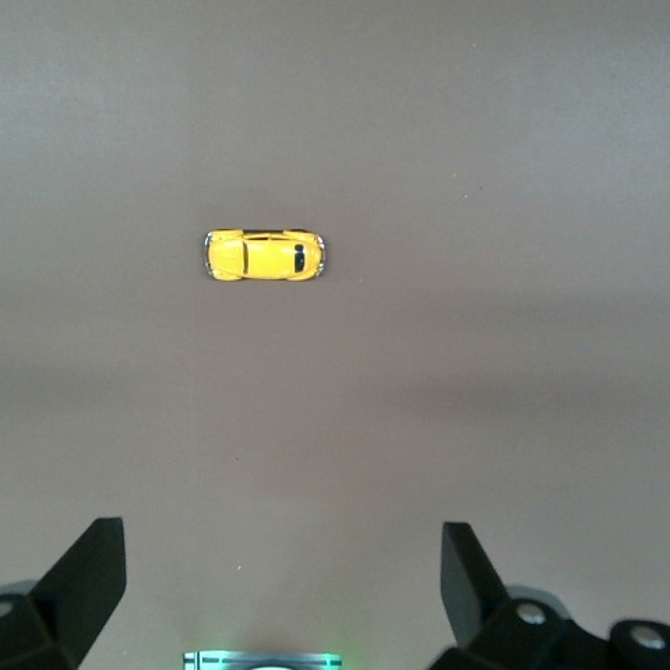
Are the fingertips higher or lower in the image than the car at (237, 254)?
Lower.
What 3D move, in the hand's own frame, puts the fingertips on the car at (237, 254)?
6.3 centimeters to the left; 9.6 centimeters up; 34.1 centimeters forward.
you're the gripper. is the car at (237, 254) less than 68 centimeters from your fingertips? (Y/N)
Y.
